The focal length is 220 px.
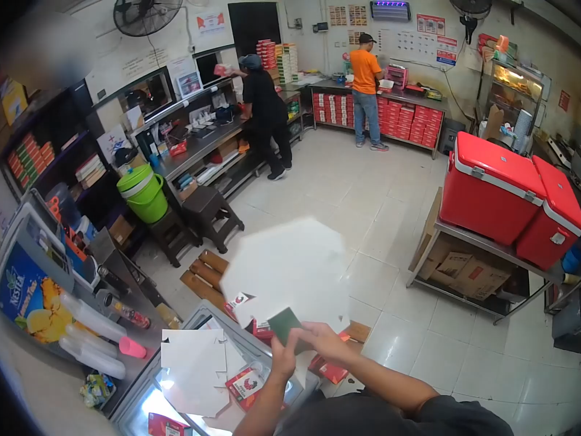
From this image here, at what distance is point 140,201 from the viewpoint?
5.135 ft

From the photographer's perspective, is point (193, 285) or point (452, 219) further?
point (193, 285)

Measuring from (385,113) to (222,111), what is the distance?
205.3 cm

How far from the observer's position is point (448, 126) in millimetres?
2288

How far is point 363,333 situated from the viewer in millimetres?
928

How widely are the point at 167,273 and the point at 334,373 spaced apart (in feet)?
6.023

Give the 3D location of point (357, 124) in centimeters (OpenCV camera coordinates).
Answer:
(87.8, -124.4, 267.8)

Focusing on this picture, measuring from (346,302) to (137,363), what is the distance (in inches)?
35.87

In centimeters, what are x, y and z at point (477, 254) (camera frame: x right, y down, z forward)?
(105.3, 21.7, 92.7)

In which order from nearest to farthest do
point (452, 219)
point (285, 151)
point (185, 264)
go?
point (452, 219)
point (185, 264)
point (285, 151)

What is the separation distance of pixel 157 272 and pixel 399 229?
2.434 metres

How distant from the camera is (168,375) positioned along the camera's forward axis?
60.8 centimetres

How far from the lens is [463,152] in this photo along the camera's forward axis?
69.8cm

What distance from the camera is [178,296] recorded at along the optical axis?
1.790 meters

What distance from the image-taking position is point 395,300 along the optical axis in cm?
145.1

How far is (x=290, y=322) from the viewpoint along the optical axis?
1.452 feet

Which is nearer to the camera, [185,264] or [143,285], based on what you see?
[143,285]

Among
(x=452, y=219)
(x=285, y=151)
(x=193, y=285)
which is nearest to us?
(x=452, y=219)

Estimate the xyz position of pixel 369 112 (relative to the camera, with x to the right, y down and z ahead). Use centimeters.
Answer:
(97.5, -132.6, 246.3)

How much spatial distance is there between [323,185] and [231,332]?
189.1 centimetres

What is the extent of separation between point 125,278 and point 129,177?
91.4 centimetres

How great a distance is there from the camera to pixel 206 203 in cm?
175.2
